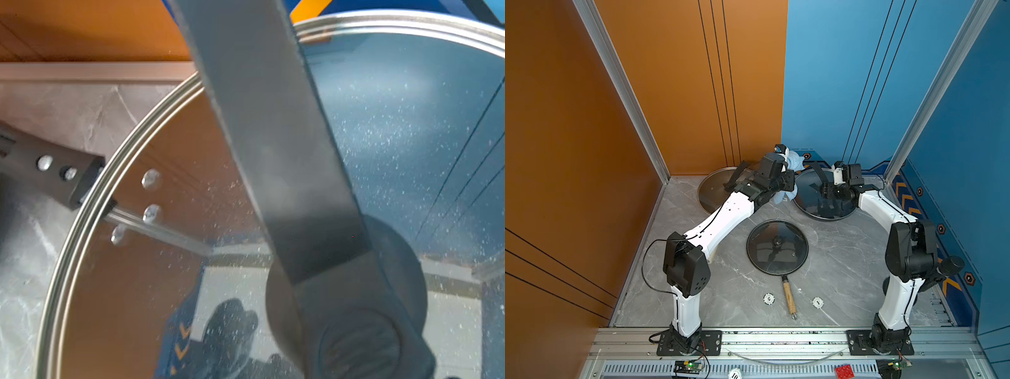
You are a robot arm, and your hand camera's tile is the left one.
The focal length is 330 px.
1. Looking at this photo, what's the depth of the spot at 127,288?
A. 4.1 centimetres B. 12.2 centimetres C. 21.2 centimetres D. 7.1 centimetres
C
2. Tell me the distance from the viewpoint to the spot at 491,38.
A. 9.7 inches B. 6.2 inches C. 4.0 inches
B
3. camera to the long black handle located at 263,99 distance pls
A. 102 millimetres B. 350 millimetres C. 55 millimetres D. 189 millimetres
A
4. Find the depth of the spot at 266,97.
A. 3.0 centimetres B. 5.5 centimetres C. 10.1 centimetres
C
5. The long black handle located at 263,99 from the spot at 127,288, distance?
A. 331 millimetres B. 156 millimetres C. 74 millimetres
B
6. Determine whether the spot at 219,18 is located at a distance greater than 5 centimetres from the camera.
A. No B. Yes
B
